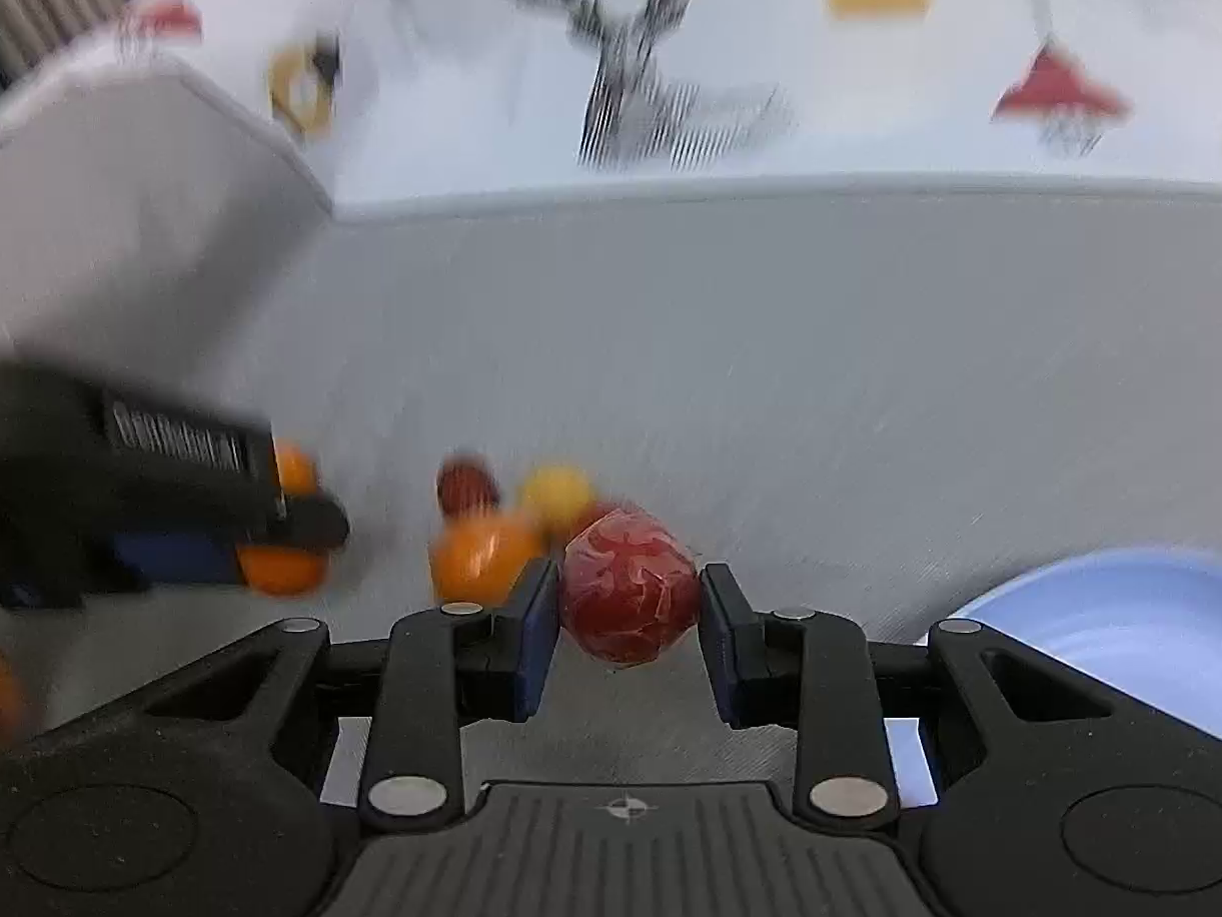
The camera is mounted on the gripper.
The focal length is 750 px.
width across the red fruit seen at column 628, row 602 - 2.7 cm.
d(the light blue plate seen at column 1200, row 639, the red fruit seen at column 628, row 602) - 18.5 cm.
